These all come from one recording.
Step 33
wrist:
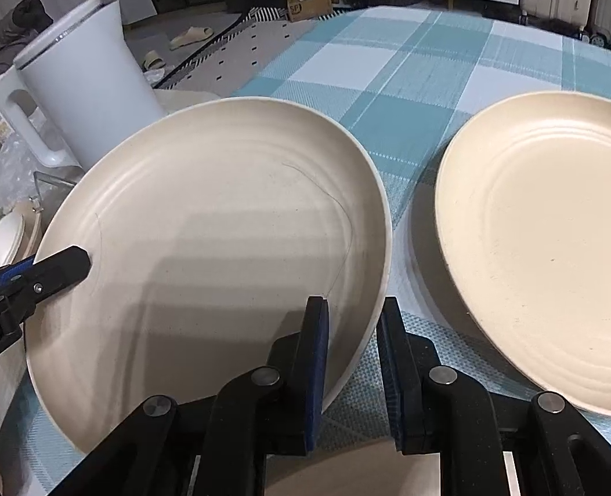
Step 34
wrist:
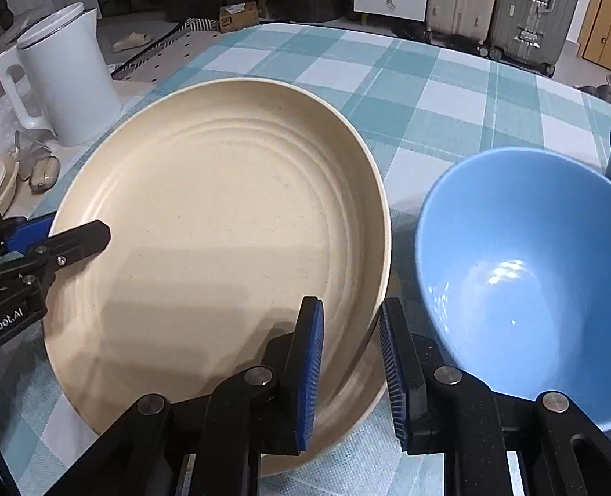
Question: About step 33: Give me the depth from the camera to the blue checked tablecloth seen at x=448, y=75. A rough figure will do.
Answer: About 255 mm.

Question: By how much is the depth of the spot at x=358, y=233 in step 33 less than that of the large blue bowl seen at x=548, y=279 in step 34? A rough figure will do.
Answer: 74 mm.

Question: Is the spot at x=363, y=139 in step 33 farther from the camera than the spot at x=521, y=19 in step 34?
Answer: No.

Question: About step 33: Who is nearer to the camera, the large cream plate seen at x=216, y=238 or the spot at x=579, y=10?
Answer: The large cream plate seen at x=216, y=238.

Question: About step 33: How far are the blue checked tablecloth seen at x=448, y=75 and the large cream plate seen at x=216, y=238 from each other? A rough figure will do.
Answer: About 227 mm.

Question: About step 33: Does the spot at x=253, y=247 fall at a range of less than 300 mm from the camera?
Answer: Yes.

